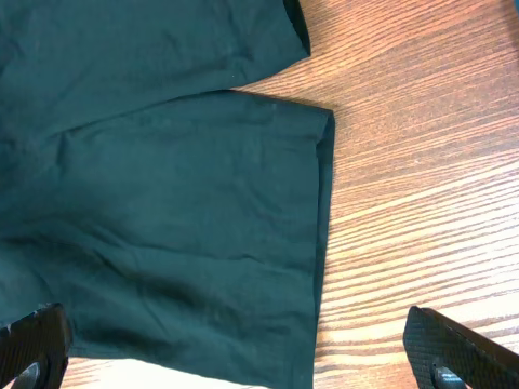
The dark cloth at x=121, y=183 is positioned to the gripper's left.
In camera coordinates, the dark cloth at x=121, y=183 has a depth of 36.2 cm.
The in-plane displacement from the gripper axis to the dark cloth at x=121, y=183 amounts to 12.9 cm to the left and 6.9 cm down.
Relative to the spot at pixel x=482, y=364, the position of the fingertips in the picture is higher.
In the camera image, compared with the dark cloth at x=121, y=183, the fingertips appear lower.
